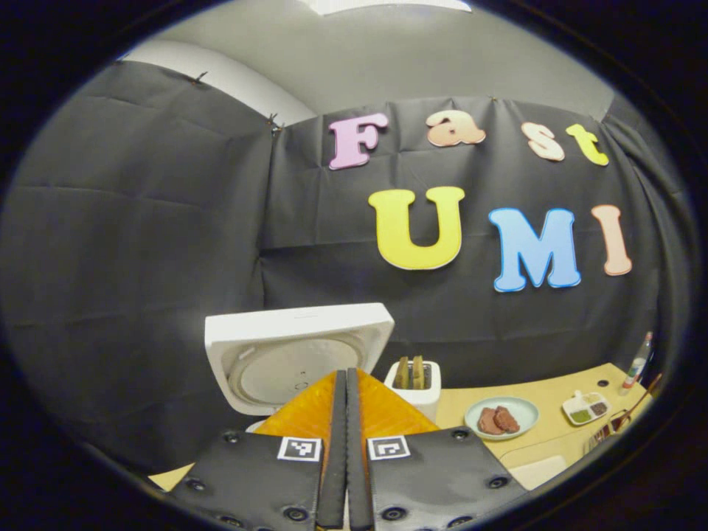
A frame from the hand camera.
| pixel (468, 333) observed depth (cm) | 73.9 |
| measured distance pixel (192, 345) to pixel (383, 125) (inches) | 56.0 |
